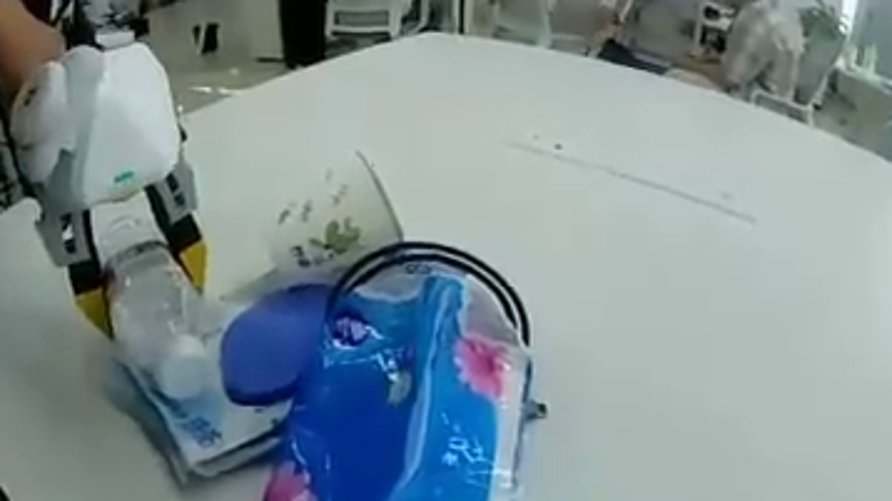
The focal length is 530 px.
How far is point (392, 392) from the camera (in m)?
0.228
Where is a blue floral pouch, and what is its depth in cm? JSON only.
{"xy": [392, 487], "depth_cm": 19.6}
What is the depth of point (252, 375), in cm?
28.6
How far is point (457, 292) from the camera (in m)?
0.234
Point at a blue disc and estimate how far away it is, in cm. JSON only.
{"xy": [270, 345], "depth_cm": 30.3}
